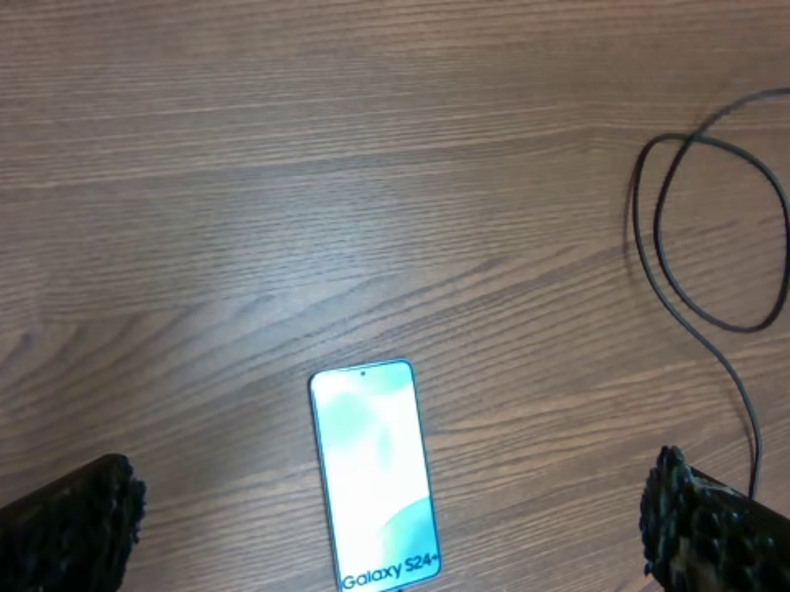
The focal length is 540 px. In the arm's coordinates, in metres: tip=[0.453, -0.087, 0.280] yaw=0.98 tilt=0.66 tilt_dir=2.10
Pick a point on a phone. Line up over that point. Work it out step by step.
Phone: pixel (362, 397)
Where the gripper would land: (261, 394)
Offset right in the image ≈ 0.069 m
Offset up in the image ≈ -0.002 m
Image right, in the arm's axes = (cos(yaw), sin(yaw)) = (cos(0.98), sin(0.98)) = (0.557, 0.830)
Image up, in the arm's axes = (-sin(yaw), cos(yaw)) = (-0.830, 0.557)
Move = offset right × image right + offset up × image up = 0.069 × (0.557, 0.830) + (-0.002) × (-0.830, 0.557) = (0.040, 0.056) m
Target = tip + move = (0.453, -0.087) + (0.040, 0.056) = (0.493, -0.031) m
Length of the move = √(0.040² + 0.056²) = 0.069 m
Lined up already (within 0.02 m)? 0.069 ≥ 0.02, so no
